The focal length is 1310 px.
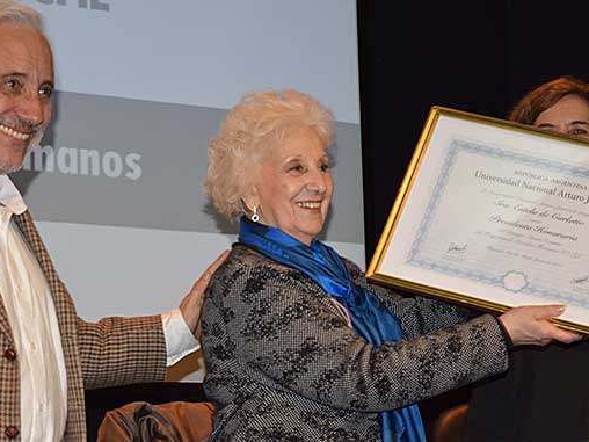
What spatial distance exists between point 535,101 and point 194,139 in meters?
1.36

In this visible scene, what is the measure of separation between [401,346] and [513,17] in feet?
10.7

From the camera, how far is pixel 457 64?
5440mm

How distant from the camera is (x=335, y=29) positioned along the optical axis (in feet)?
15.5

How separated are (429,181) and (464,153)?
0.11 m

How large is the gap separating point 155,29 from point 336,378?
6.53 ft

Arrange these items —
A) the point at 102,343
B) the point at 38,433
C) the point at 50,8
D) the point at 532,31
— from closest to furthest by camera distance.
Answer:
the point at 38,433, the point at 102,343, the point at 50,8, the point at 532,31

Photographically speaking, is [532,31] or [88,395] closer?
[88,395]

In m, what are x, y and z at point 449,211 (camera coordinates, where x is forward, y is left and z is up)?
(2.92, -0.34, 0.02)

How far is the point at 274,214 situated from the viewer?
2895mm

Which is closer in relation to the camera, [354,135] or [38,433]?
[38,433]

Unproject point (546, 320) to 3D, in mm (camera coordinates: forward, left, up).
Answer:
(2732, -527, -208)

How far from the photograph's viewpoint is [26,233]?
2.72 m

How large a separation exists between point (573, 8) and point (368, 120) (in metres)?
1.33

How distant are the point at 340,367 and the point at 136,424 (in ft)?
2.81

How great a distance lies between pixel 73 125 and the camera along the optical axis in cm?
404

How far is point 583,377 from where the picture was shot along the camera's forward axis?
2.97 m

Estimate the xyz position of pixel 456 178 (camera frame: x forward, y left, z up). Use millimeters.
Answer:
(2946, -364, 97)

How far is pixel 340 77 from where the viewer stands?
470 centimetres

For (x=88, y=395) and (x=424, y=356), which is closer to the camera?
(x=424, y=356)

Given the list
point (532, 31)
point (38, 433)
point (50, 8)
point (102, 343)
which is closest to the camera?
point (38, 433)

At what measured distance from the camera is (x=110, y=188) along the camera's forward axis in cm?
406

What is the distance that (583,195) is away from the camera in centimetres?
296
